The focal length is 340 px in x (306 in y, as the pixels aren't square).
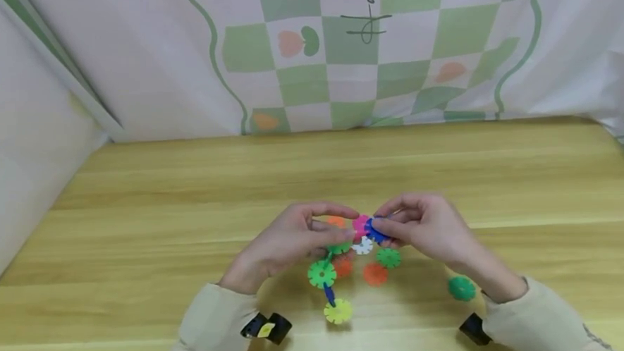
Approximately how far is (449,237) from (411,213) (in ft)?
0.227

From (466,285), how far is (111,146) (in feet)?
2.279

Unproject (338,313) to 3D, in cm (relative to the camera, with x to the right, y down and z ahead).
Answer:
(3.0, 17.1, 39.1)

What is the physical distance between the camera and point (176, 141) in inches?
27.72

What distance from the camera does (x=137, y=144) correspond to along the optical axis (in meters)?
0.698

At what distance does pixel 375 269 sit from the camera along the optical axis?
462 millimetres

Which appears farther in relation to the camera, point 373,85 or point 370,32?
point 373,85

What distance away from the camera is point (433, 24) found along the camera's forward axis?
46.3 centimetres

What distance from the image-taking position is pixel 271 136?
697 mm

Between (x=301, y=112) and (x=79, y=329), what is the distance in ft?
1.547

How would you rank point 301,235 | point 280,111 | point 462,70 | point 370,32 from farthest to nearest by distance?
point 280,111 → point 462,70 → point 370,32 → point 301,235

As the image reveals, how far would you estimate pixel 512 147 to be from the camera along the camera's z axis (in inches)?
23.52

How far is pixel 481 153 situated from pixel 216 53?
493 mm

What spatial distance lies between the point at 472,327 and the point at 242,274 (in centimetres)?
24.8

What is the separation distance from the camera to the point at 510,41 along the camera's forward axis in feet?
1.686

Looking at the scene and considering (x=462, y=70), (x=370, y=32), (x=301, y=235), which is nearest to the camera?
(x=301, y=235)

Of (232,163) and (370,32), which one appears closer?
(370,32)

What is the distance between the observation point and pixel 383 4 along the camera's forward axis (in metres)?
0.439

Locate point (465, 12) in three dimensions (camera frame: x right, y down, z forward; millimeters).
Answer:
(217, -256, 448)

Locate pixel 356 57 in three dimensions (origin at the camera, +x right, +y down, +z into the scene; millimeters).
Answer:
(70, -207, 516)

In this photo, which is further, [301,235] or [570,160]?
[570,160]

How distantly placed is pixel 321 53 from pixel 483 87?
1.022 ft

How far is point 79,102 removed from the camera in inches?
24.28
